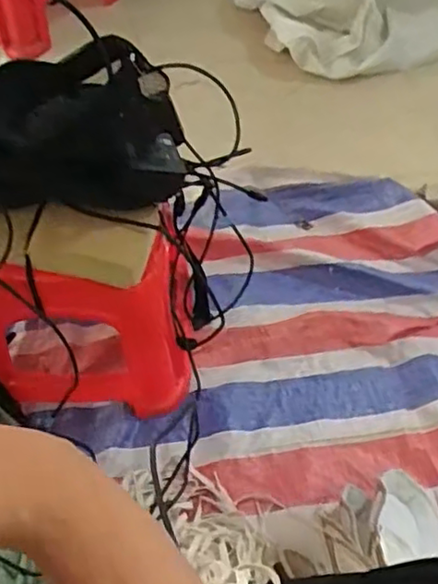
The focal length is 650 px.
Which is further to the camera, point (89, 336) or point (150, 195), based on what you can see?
point (89, 336)

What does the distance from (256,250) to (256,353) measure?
19.8 cm

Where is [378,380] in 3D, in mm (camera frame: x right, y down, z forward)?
(229, 127, 937)

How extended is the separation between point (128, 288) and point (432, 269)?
1.810ft

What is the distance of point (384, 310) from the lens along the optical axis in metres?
1.008

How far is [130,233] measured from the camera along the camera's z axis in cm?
73.4

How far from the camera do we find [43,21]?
142.3 centimetres

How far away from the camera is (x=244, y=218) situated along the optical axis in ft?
3.780

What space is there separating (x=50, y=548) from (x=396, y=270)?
86.4 centimetres

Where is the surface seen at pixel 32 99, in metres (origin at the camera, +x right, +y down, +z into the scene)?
(-0.214, -0.222, 0.738)

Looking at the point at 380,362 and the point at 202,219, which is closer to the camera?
the point at 380,362

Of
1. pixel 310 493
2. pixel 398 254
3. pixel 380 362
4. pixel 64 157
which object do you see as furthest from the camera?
pixel 398 254

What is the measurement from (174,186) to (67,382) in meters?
0.291

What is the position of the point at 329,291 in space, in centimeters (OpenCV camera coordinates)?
(18.1, -0.1, 106.7)

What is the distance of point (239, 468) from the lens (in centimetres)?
83.9

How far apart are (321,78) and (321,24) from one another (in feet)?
0.455

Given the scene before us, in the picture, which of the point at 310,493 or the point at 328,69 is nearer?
the point at 310,493

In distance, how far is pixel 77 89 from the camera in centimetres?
73.6

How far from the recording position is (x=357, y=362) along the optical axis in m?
0.959

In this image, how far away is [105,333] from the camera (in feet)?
3.170

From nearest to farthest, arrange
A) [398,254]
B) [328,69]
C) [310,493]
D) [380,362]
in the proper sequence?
[310,493] < [380,362] < [398,254] < [328,69]

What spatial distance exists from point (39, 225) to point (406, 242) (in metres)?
0.623

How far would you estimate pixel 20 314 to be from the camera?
0.753 meters
